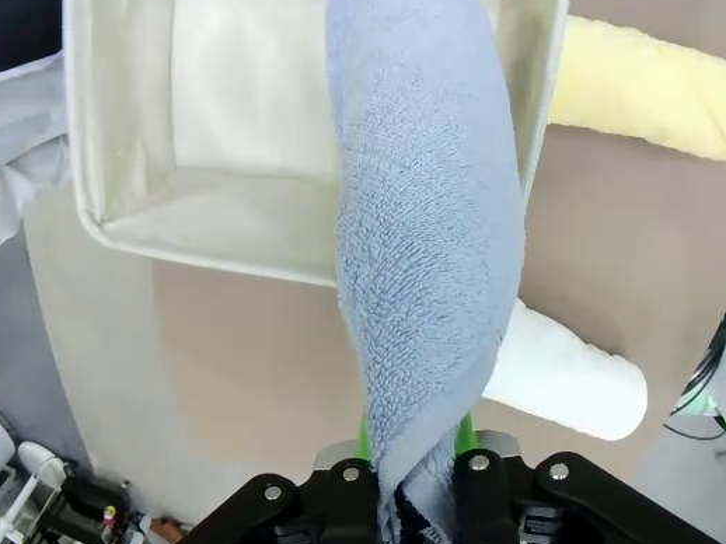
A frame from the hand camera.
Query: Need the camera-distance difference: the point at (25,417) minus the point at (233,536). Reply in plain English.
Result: The depth of the point at (25,417) exceeds that of the point at (233,536) by 203.6 cm.
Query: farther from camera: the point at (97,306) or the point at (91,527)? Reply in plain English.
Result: Between the point at (97,306) and the point at (91,527), the object deeper in the scene is the point at (91,527).
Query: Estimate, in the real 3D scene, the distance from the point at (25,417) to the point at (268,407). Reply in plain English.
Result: Taking depth into account, the point at (25,417) and the point at (268,407) are 232.3 cm apart.
